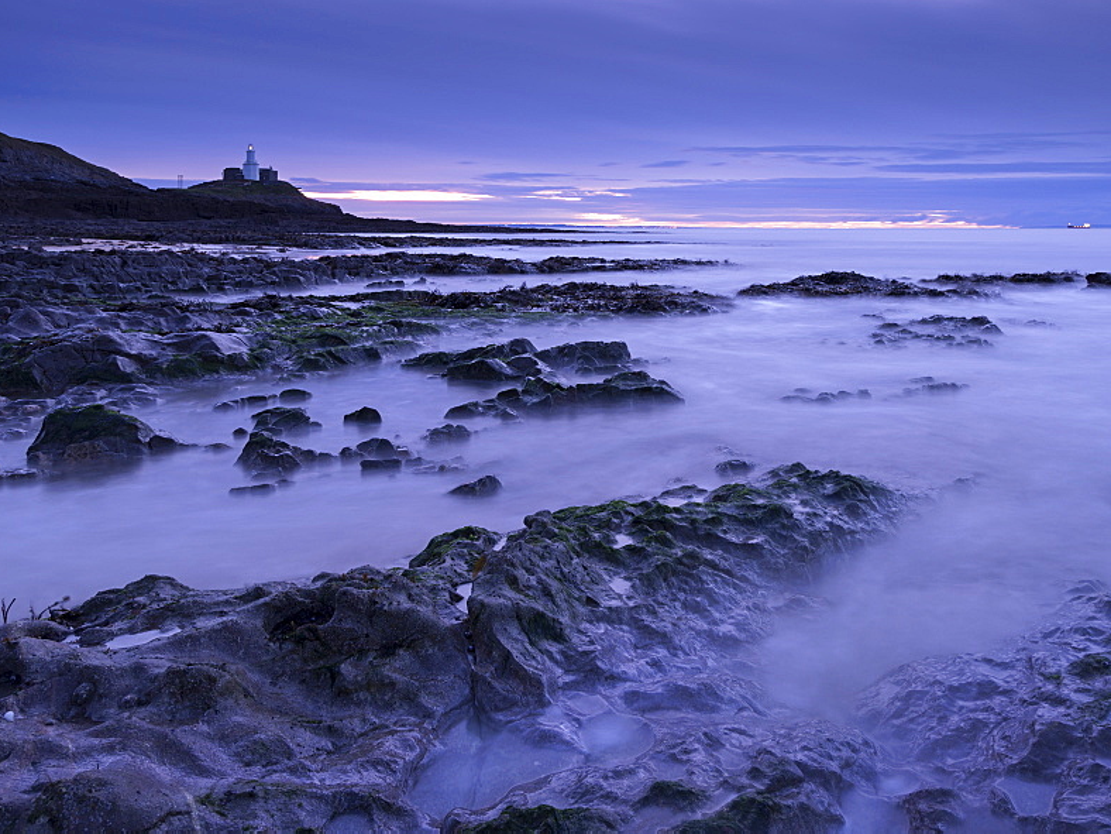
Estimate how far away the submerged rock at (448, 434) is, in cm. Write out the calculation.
Edge pixels: (425, 435), (471, 431)
True size: about 32.6 cm
Size in the image = sqrt((471 - 425)^2 + (435 - 431)^2) = 46 px
Focal length: about 800 px
Distance from the camera = focal length * true size / size in the image = 800 * 32.6 / 46 = 567.0 cm
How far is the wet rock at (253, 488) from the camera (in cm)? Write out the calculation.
Edge pixels: (228, 490), (277, 487)
True size: about 27.7 cm
Size in the image = sqrt((277 - 228)^2 + (490 - 487)^2) = 49 px
Distance from the camera = focal length * true size / size in the image = 800 * 27.7 / 49 = 452.2 cm
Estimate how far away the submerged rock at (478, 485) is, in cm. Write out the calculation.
Edge pixels: (449, 494), (497, 477)
True size: about 29.7 cm
Size in the image = sqrt((497 - 449)^2 + (494 - 477)^2) = 51 px
Distance from the camera = focal length * true size / size in the image = 800 * 29.7 / 51 = 465.9 cm
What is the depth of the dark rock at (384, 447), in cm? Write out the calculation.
Edge pixels: (356, 451), (405, 451)
True size: about 32.5 cm
Size in the image = 405 - 356 = 49 px
Distance from the camera = focal length * true size / size in the image = 800 * 32.5 / 49 = 530.6 cm
